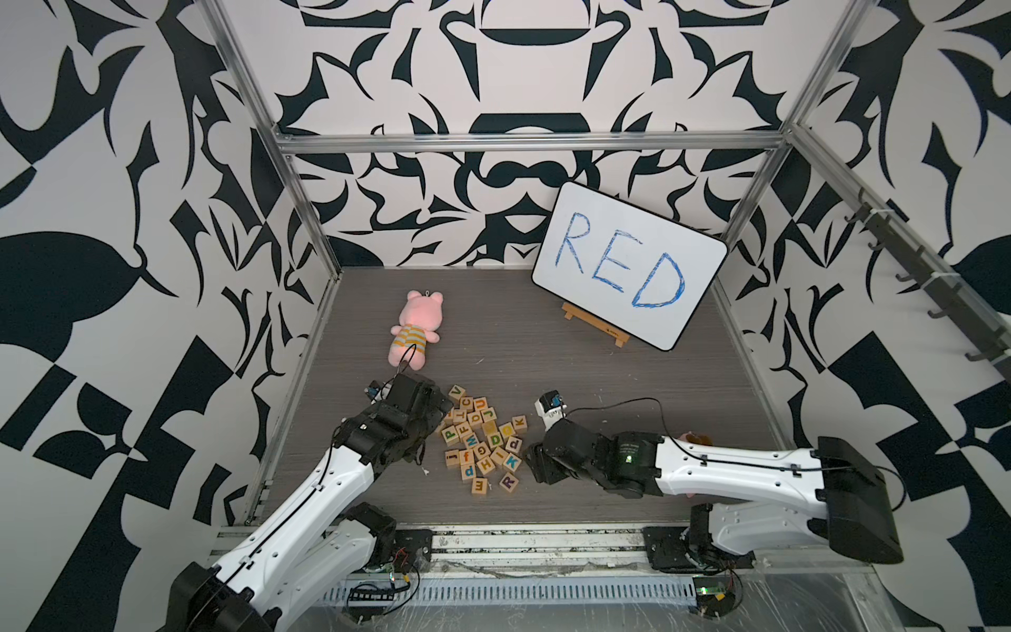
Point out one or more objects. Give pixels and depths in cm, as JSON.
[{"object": "wooden block purple R", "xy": [508, 482], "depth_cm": 81.1}, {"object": "wooden block brown E", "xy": [479, 485], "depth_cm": 80.9}, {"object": "small wooden easel", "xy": [621, 336], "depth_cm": 101.9}, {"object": "wooden block green V", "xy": [456, 392], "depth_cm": 93.7}, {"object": "whiteboard with RED text", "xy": [646, 274], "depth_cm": 95.8}, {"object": "aluminium front rail", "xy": [455, 550], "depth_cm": 76.9}]
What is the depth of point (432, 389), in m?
0.644
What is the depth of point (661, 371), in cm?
99.8
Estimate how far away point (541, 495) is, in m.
0.822
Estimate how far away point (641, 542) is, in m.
0.772
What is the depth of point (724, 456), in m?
0.499
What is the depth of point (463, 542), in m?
0.768
